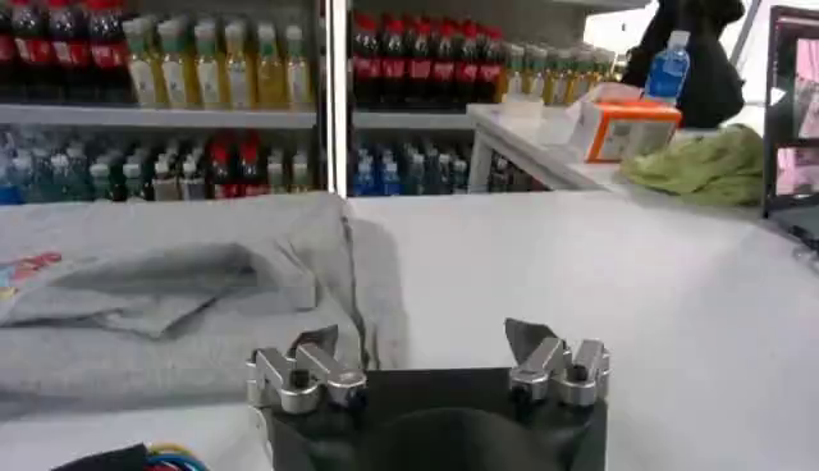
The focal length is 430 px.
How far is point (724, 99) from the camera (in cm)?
100.7
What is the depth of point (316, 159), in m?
1.298
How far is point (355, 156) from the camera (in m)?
1.283
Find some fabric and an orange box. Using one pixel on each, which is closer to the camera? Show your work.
Fabric: pixel (106, 347), depth ≈ 25.1 cm
Orange box: pixel (623, 129), depth ≈ 68.2 cm
Compare the depths: 25.1 < 68.2
Closer: fabric
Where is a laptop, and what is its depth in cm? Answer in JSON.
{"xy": [791, 95], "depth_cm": 51.4}
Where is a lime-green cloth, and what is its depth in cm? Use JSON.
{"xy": [707, 169], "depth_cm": 56.9}
